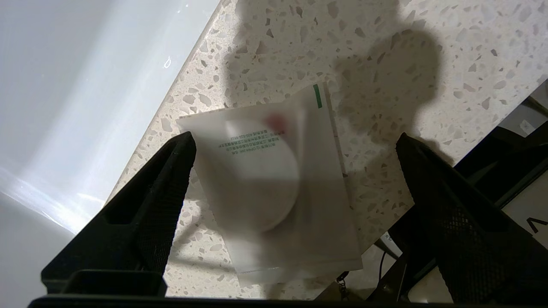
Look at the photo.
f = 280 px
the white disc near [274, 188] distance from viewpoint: 14.3 centimetres.
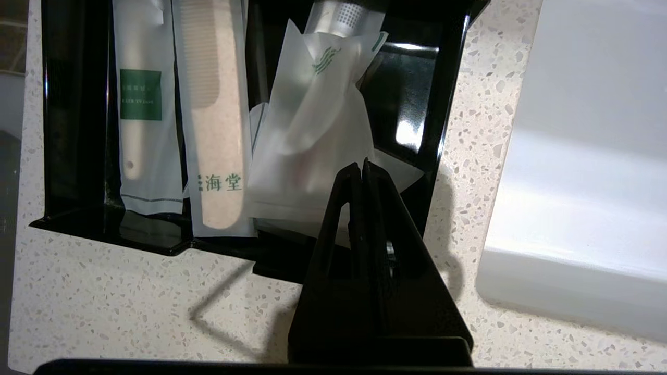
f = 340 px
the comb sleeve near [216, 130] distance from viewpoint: 18.1 centimetres.
